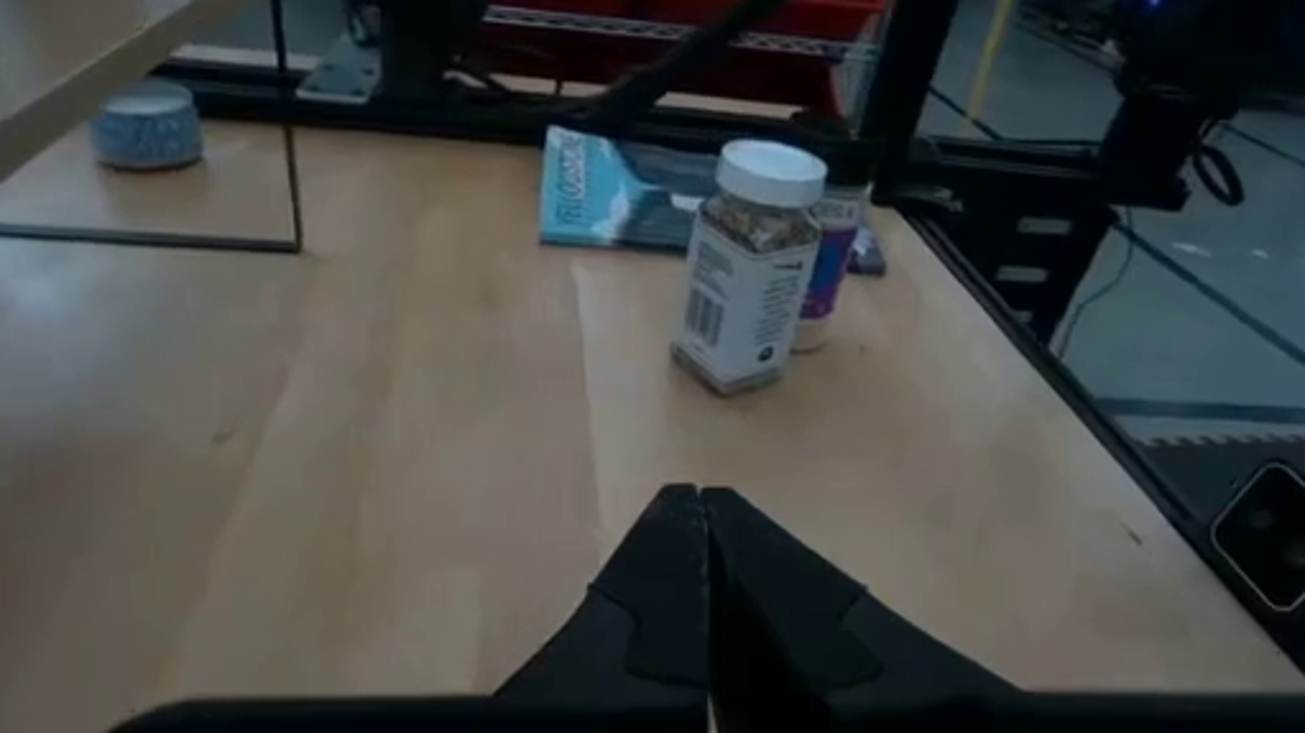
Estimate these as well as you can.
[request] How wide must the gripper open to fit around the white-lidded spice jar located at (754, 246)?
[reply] About 5.4 cm.
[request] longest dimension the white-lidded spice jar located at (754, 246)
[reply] Maybe 11.1 cm.
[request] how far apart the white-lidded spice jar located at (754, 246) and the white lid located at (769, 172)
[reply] ~3.0 cm
